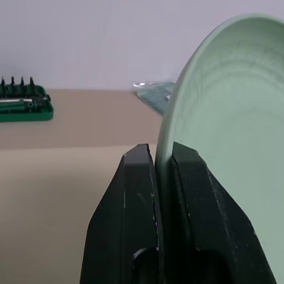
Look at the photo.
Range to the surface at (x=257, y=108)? The surface at (x=257, y=108) sits about 6.6 inches away.
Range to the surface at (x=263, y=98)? The surface at (x=263, y=98) sits about 6.7 inches away.
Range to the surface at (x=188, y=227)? The surface at (x=188, y=227) sits about 2.5 inches away.
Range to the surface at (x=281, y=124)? The surface at (x=281, y=124) sits about 7.1 inches away.
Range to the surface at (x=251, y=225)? The surface at (x=251, y=225) sits about 2.6 inches away.
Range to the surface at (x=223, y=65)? The surface at (x=223, y=65) sits about 5.7 inches away.
